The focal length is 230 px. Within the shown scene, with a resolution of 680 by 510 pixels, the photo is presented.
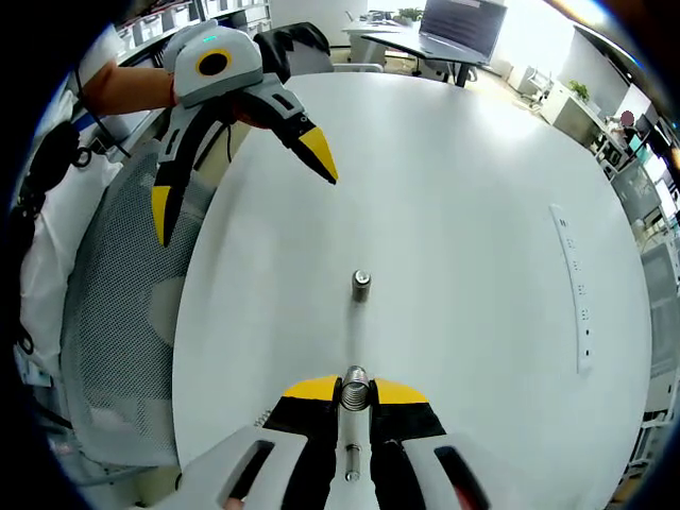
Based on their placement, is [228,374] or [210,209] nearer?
[228,374]

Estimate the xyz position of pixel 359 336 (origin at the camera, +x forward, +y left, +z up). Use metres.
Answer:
(0.218, -0.010, -0.064)

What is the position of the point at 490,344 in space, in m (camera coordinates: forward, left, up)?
(0.209, -0.158, -0.082)

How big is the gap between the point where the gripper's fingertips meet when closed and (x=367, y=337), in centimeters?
9.3

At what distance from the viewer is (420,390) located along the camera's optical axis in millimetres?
197

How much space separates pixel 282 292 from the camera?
23.5 centimetres

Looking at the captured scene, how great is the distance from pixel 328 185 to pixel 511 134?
1.520 feet

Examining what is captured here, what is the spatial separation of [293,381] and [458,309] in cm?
18.9

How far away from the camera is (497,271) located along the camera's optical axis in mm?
239

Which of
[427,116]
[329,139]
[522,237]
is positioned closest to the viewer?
[522,237]

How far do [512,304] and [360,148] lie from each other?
308 millimetres

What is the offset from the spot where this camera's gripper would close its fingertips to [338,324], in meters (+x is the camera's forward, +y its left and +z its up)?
(0.097, 0.016, 0.009)

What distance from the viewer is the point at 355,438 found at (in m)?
0.18

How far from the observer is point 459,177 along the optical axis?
292mm

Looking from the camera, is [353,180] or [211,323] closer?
[211,323]

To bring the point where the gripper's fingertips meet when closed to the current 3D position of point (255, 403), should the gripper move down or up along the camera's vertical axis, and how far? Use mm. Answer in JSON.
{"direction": "down", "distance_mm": 76}

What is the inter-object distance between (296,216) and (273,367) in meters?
0.18

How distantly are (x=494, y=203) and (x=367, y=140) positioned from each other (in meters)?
0.22

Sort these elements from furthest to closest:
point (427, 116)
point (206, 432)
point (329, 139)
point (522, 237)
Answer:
point (427, 116) → point (329, 139) → point (522, 237) → point (206, 432)

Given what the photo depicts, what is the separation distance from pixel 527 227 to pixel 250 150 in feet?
1.54

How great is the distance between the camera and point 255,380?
201 mm

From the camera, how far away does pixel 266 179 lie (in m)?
0.29

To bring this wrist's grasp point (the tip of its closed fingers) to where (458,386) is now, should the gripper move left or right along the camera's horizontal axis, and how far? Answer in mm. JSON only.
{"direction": "right", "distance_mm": 110}

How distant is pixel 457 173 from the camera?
295 mm

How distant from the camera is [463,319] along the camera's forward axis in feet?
0.72

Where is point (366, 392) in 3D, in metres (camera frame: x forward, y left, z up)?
(0.103, -0.008, -0.061)
